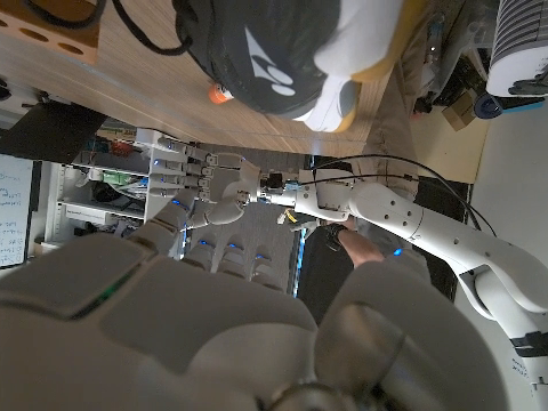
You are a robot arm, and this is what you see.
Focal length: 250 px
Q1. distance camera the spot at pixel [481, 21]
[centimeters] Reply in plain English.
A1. The spot at pixel [481, 21] sits about 100.4 cm away.

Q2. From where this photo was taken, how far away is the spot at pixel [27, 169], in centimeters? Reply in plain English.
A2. Close to 172.2 cm.

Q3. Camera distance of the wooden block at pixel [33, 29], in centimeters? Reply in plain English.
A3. It's about 24.8 cm away.

